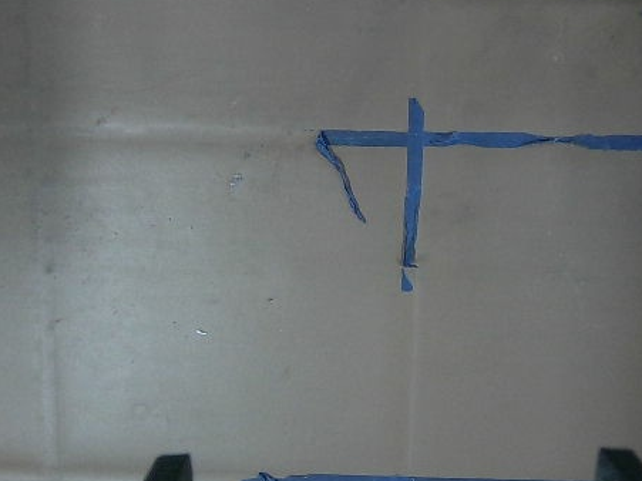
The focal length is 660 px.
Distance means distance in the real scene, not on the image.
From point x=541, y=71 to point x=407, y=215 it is 12.6 centimetres.
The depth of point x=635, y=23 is 41.3 centimetres.
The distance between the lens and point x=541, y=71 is 42.0 centimetres.
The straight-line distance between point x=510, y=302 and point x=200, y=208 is 21.8 centimetres.
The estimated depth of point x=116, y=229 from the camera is 45.0 centimetres.
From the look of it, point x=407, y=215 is 43.9 centimetres from the camera.
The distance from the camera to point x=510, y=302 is 44.5 centimetres.
